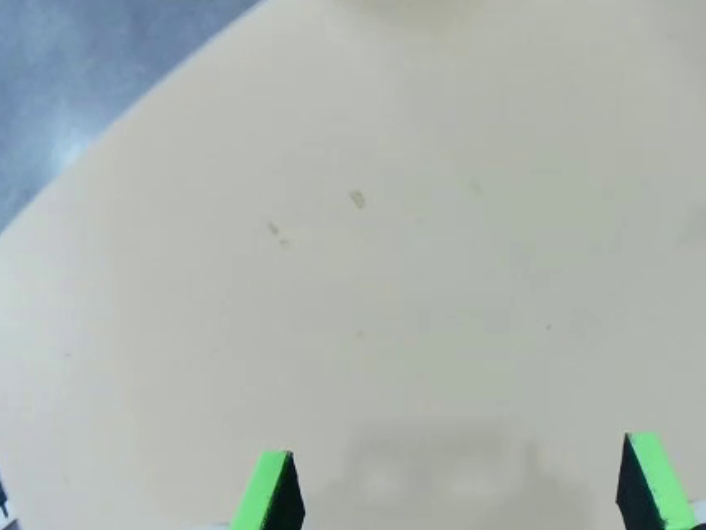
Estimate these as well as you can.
| farther from viewpoint the point at x=583, y=40 vs the point at x=60, y=329 | The point at x=60, y=329. |
| the tan tabletop at x=503, y=189 depth estimate | 338 millimetres. |
| the point at x=241, y=65 distance from lens | 417 millimetres. |
| camera-to-point at x=520, y=251 distance | 328 millimetres. |
| depth to the point at x=65, y=316 | 420 millimetres. |
| Distance (the point at x=60, y=329, the point at x=520, y=251) | 337 millimetres. |
